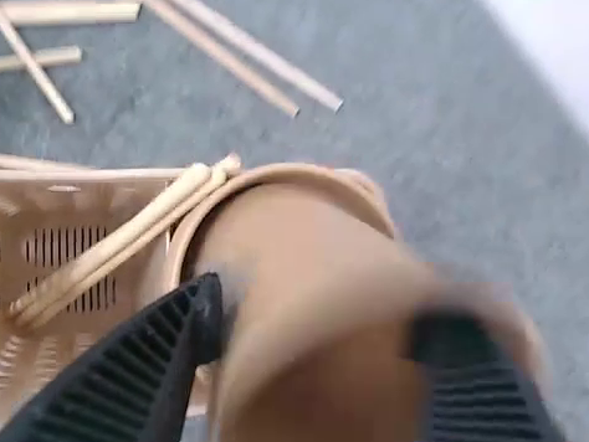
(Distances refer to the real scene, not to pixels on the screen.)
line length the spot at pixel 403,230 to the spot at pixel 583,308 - 6.0 in
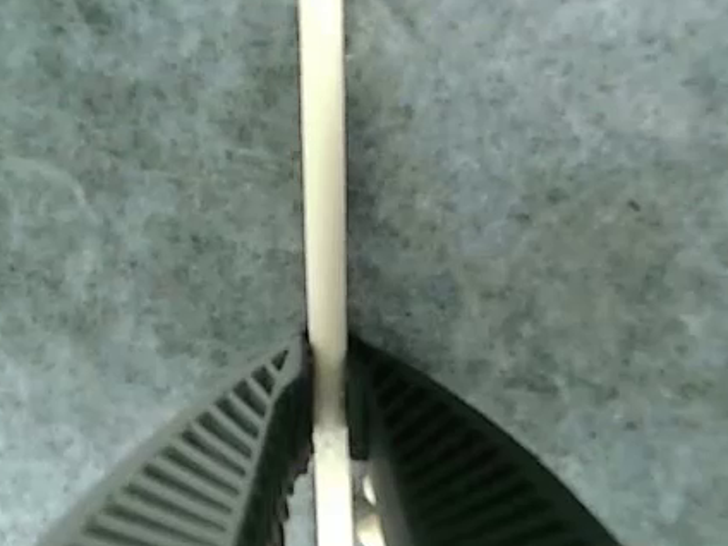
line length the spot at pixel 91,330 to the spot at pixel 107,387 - 0.4 in
